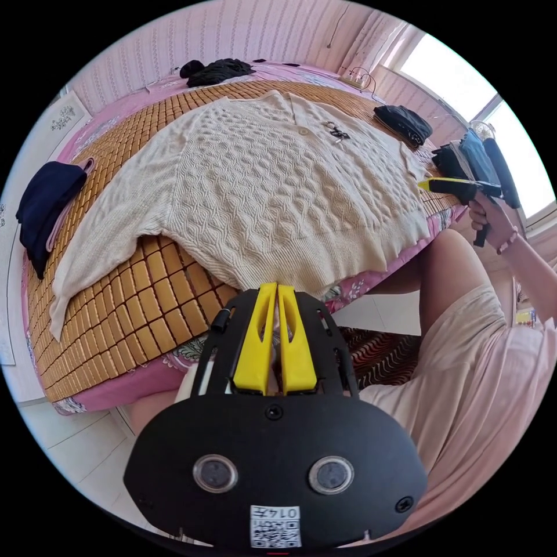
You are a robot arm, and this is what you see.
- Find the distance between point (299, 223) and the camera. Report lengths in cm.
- approx. 19.1 cm
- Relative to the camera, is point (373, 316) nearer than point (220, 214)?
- no
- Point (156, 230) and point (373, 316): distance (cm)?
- approx. 94.5 cm
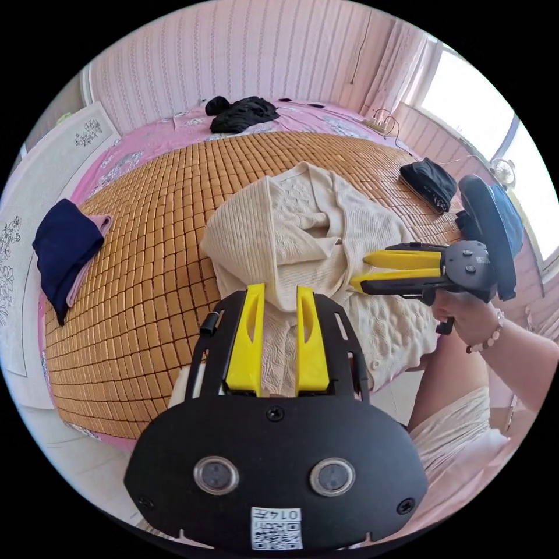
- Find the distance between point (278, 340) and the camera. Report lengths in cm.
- approx. 20.4 cm
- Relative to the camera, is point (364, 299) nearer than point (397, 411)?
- yes
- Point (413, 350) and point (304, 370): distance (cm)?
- approx. 30.0 cm
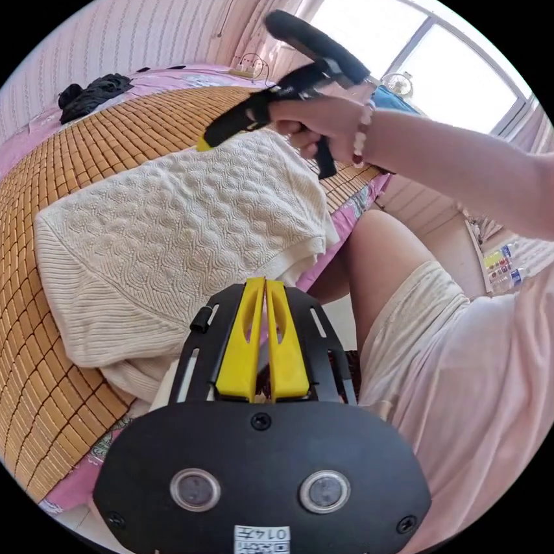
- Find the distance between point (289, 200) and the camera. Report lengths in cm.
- approx. 29.1 cm
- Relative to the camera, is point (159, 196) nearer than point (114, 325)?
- no
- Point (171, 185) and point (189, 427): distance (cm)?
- approx. 26.1 cm
